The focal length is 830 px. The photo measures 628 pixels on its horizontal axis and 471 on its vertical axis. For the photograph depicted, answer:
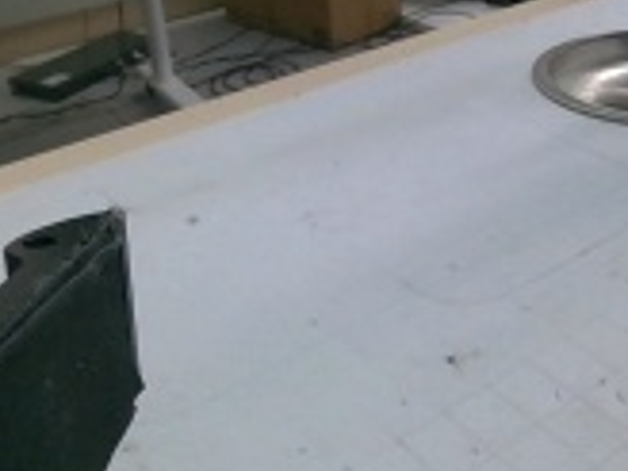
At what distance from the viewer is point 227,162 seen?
1.471 ft

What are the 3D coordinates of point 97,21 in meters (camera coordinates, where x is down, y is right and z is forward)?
(-0.655, -0.655, 2.564)

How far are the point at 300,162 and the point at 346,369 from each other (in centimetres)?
16.7

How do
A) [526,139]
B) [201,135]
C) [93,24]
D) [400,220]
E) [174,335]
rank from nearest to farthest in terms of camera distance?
[174,335] < [400,220] < [526,139] < [201,135] < [93,24]

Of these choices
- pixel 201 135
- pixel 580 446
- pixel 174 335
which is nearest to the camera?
pixel 580 446

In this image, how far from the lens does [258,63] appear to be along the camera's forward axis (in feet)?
7.762

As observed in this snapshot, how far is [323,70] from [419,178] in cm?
16.1

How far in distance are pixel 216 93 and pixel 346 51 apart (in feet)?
1.400

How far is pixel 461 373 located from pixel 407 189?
0.136m

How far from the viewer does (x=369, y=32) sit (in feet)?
8.061

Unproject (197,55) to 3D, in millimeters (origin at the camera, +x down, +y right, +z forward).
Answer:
(-532, -340, 2468)

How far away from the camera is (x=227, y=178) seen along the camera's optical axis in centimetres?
43.4

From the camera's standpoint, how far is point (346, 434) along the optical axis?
0.274m

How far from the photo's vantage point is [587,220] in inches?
14.52

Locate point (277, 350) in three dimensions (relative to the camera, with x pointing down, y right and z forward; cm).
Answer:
(4.3, -1.3, 31.4)

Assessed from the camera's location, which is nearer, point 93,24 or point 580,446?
point 580,446

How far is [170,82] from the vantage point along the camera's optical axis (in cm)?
209.4

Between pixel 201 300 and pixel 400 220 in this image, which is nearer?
pixel 201 300

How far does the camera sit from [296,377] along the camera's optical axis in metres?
0.299

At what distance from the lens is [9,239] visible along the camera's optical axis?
0.400 metres

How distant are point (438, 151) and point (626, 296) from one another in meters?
0.149

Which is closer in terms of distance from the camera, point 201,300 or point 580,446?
point 580,446

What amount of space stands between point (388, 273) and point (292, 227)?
2.35 inches
